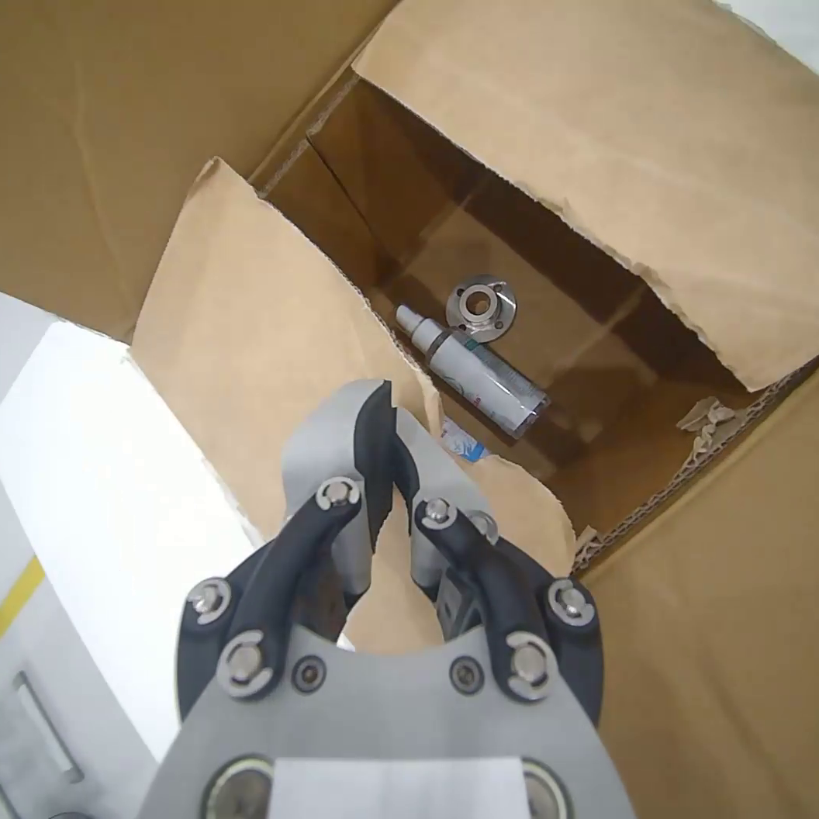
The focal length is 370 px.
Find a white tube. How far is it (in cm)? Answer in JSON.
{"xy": [471, 368], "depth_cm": 27.1}
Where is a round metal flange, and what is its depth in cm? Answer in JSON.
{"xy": [482, 306], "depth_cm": 30.2}
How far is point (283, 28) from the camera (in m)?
0.15
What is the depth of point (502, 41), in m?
0.15
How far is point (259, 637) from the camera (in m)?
0.06
